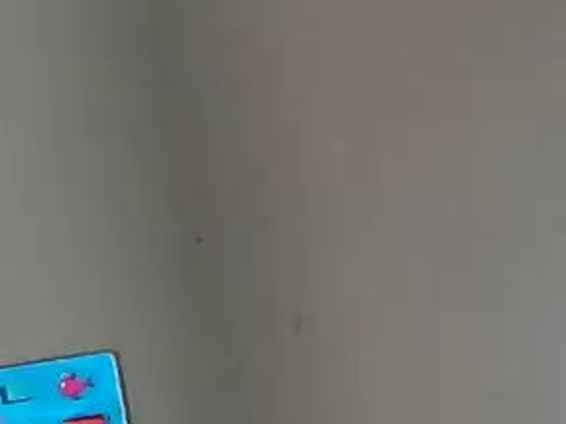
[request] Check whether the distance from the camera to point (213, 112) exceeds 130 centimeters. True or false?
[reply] False
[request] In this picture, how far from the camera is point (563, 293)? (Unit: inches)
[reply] Point (563, 293) sits about 22.0 inches away.
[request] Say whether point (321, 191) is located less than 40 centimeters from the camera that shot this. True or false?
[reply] False
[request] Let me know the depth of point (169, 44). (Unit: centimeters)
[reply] 58.9 centimeters.
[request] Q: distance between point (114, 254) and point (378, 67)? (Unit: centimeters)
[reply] Roughly 24.6 centimeters in a straight line.
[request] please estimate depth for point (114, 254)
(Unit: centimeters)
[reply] 59.1 centimeters or so.
